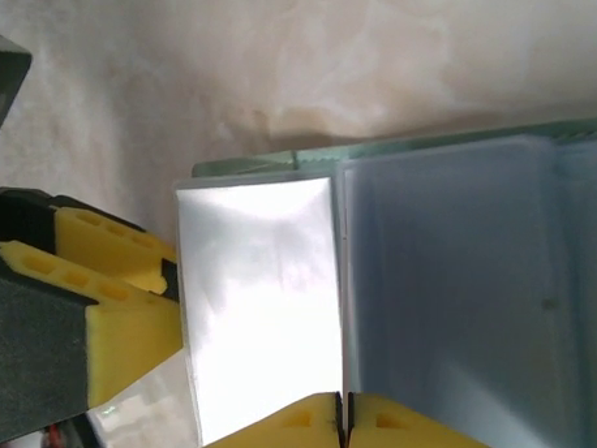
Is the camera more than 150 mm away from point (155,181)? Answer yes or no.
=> Yes
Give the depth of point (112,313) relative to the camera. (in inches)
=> Approximately 6.5 in
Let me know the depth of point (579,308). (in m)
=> Approximately 0.094 m
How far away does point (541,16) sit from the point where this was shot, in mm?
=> Approximately 94 mm
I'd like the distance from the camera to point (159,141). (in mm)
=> Approximately 234 mm
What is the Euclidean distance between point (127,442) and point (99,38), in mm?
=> Approximately 241 mm
